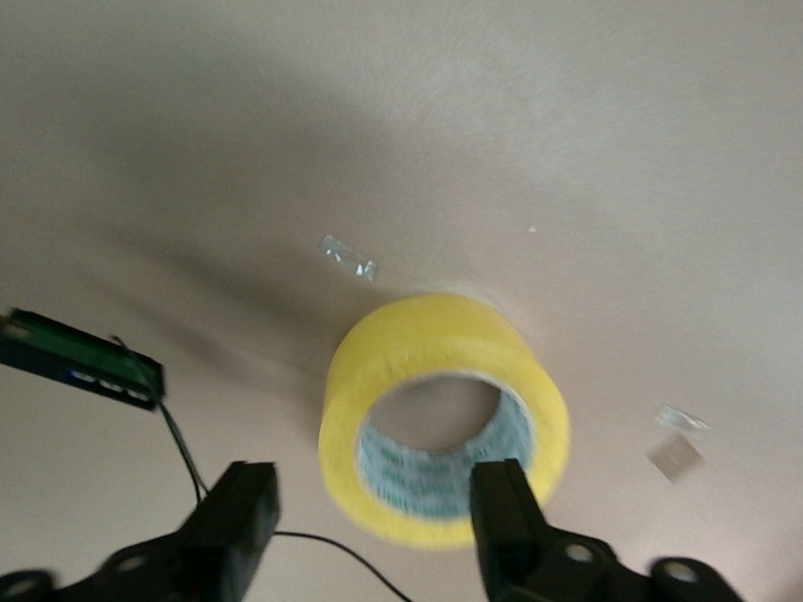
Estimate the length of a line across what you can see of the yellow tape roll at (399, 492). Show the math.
True size ≈ 10.6 cm
Edges: (325, 483), (537, 362)
Size in the image = √((537 − 325)² + (483 − 362)²) = 244 px
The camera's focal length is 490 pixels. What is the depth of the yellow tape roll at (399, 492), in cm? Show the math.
Depth = focal length × true size / size in the image = 490 × 10.6 / 244 = 21.3 cm
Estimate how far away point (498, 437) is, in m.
0.256
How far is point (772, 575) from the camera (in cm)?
34.0
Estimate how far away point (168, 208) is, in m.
0.213
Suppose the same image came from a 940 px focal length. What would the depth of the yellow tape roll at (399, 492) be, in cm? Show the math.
Depth = focal length × true size / size in the image = 940 × 10.6 / 244 = 40.8 cm
